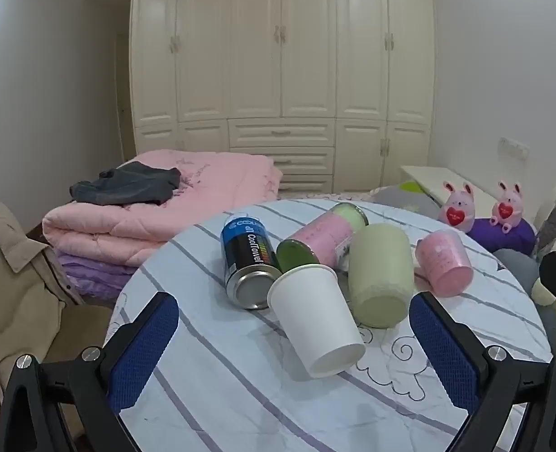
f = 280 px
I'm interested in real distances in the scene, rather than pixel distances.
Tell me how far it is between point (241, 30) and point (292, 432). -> That's roughly 210.6cm.
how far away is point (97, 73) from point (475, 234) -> approx 371.2cm
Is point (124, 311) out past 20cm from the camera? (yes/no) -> yes
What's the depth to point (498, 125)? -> Roughly 107.5cm from the viewpoint.
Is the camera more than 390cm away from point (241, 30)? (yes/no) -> no
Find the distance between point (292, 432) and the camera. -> I'd say 16.9cm.
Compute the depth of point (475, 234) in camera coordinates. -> I'd say 67.9cm.
